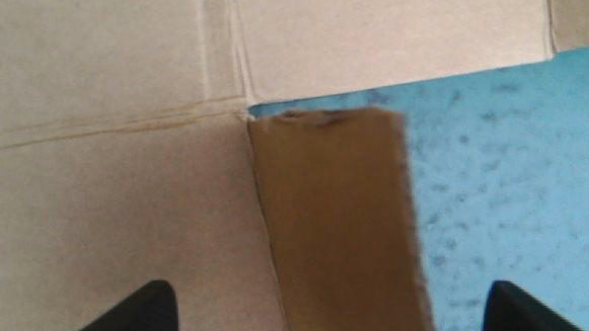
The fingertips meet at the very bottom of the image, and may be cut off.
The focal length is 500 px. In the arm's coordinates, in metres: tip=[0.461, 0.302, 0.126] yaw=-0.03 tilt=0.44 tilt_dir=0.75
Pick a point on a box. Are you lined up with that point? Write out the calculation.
Box: pixel (134, 69)
Spot straight below the gripper: (293, 282)
Offset right in the picture ≈ -0.046 m
Offset up in the picture ≈ 0.063 m
Picture right, in the arm's axes = (cos(yaw), sin(yaw)) = (cos(-0.03), sin(-0.03)) = (1.000, -0.030)
Picture up, in the arm's axes = (-sin(yaw), cos(yaw)) = (0.030, 1.000)
Move = offset right × picture right + offset up × picture up = -0.046 × (1.000, -0.030) + 0.063 × (0.030, 1.000) = (-0.044, 0.064) m
Goal = tip + move = (0.461, 0.302) + (-0.044, 0.064) = (0.417, 0.366) m
Length of the move = √((-0.044)² + 0.064²) = 0.078 m
Lined up (within 0.02 m)? 0.078 ≥ 0.02, so no
